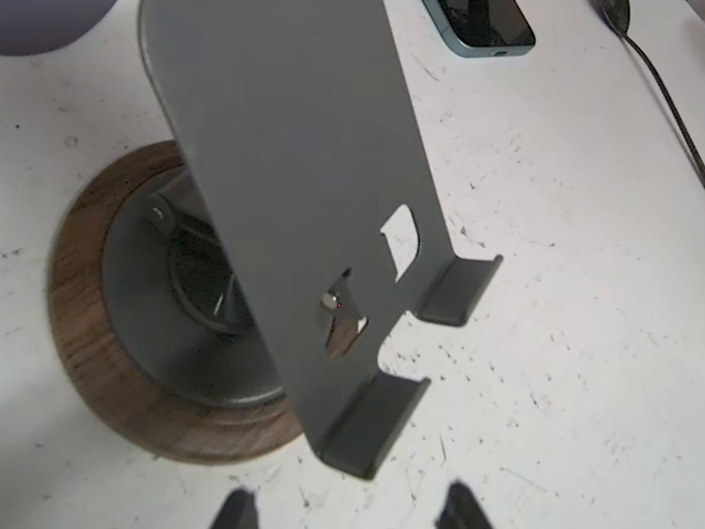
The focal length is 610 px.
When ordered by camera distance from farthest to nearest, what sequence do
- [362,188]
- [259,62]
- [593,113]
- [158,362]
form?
1. [593,113]
2. [158,362]
3. [362,188]
4. [259,62]

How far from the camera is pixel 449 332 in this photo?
234 mm

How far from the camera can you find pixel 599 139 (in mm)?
350

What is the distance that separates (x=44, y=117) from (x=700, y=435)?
290 millimetres

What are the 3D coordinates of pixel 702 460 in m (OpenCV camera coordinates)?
(0.150, 0.076, 0.280)

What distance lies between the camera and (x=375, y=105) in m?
0.140

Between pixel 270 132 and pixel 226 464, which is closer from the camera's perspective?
pixel 270 132

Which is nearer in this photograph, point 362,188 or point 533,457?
point 362,188

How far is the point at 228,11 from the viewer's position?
0.338ft

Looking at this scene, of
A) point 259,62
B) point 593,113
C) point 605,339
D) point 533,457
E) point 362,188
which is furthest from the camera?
point 593,113

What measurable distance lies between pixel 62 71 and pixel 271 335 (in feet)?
0.417

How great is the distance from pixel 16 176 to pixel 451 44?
218 millimetres

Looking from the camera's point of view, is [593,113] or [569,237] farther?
[593,113]

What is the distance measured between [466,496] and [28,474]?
107mm

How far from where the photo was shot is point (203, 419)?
0.563 ft

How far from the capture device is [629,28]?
426 mm

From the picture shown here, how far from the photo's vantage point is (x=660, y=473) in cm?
26.3

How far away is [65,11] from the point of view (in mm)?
199

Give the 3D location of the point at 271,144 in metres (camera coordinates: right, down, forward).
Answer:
(-0.016, -0.022, 0.115)

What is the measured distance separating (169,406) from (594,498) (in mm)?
160

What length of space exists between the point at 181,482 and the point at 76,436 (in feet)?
0.093

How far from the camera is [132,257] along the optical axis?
6.77 inches

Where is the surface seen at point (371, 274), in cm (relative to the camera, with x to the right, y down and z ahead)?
(0.4, 0.1, 14.5)
